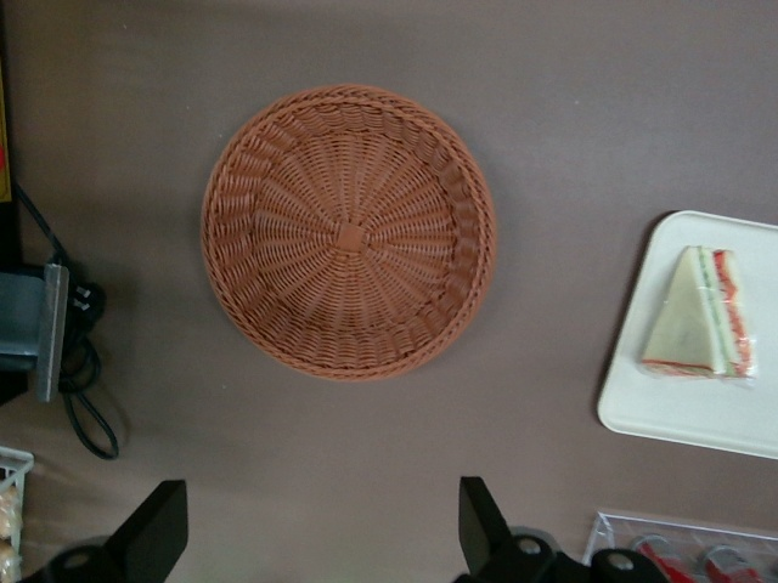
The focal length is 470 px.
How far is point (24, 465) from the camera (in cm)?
59.0
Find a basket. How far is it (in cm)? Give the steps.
Position in the image: (349, 237)
Edge pixels: (348, 85), (348, 379)
Apparent size = 379 - 85 = 294 px
Actual size ≈ 29.3 cm
Distance from the camera = focal length × actual size / apparent size = 470 × 29.3 / 294 = 46.8 cm
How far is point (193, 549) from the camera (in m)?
0.636
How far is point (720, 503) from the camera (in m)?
0.588
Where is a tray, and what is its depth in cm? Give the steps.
Position in the image: (717, 413)
Edge pixels: (686, 442), (724, 217)
Apparent size = √((724 - 686)² + (442 - 217)²) = 228 px
Actual size ≈ 26.9 cm
Distance from the camera = focal length × actual size / apparent size = 470 × 26.9 / 228 = 55.5 cm
